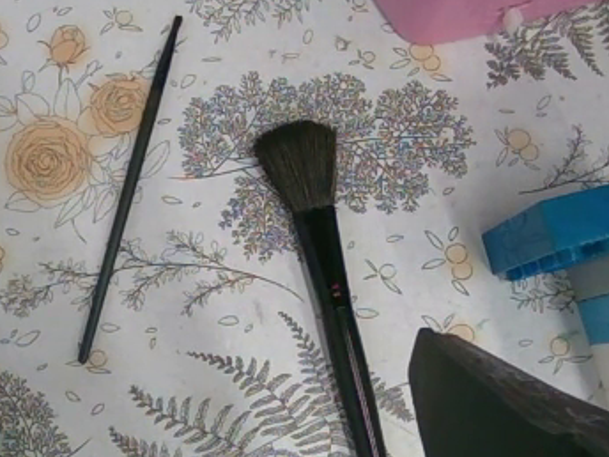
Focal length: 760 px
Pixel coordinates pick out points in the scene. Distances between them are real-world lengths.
measured distance the spot at 25,169 to the spot at 289,319: 5 inches
d(the spot at 546,149, the spot at 211,298): 6 inches
the spot at 211,298 depth estimate: 13 inches
the spot at 478,112 distance from viewpoint: 14 inches
lens-to-spot at 310,438 distance: 13 inches
